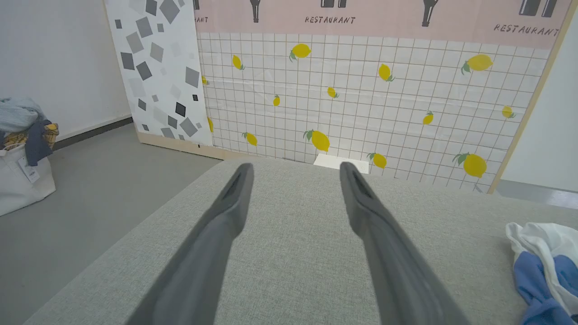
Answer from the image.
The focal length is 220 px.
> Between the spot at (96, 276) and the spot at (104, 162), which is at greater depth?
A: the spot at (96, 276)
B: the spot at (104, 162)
B
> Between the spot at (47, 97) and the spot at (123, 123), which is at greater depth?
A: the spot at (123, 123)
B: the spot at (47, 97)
A
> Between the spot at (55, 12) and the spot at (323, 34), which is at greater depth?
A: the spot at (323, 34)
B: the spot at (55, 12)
B
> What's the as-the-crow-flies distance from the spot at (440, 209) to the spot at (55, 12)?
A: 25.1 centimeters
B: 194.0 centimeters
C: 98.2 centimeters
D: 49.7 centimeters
B
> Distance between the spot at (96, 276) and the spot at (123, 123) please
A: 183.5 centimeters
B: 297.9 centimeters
A
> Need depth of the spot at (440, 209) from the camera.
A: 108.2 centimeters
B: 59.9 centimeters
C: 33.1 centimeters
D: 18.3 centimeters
C
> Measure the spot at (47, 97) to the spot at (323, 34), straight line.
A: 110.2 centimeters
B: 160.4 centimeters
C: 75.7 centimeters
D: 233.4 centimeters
B
